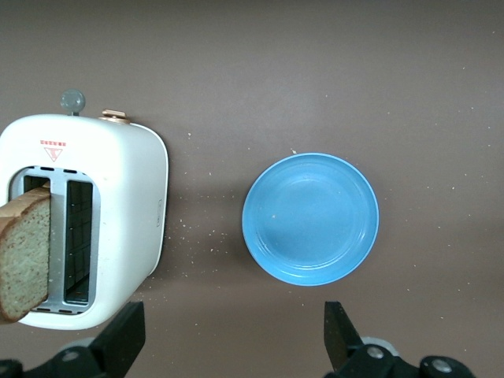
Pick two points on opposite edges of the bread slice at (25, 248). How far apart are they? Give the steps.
True size ≈ 11.2 cm
Opposite edges: (25, 193), (25, 315)
Size in pixels = 315 - 193 = 122 px
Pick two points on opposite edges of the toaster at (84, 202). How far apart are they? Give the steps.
True size ≈ 21.5 cm
Opposite edges: (84, 117), (84, 328)
Size in pixels = 328 - 117 = 211 px
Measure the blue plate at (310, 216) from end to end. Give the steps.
True size ≈ 19.8 cm
Opposite edges: (242, 219), (378, 219)
Size in pixels = 378 - 242 = 136 px
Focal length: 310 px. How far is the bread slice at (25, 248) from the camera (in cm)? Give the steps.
Distance = focal length · true size / size in pixels = 310 · 11.2 / 122 = 28.5 cm
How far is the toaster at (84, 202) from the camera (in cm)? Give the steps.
Distance = focal length · true size / size in pixels = 310 · 21.5 / 211 = 31.6 cm
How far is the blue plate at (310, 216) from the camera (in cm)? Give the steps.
Distance = focal length · true size / size in pixels = 310 · 19.8 / 136 = 45.1 cm
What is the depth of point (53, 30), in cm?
42.1
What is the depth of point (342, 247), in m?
0.465
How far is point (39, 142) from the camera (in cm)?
28.5
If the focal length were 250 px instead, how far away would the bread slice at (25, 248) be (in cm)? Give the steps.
Distance = focal length · true size / size in pixels = 250 · 11.2 / 122 = 23.0 cm
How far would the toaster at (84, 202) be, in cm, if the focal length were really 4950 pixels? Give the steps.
Distance = focal length · true size / size in pixels = 4950 · 21.5 / 211 = 504.4 cm
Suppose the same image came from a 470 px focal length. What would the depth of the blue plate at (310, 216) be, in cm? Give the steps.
Distance = focal length · true size / size in pixels = 470 · 19.8 / 136 = 68.4 cm
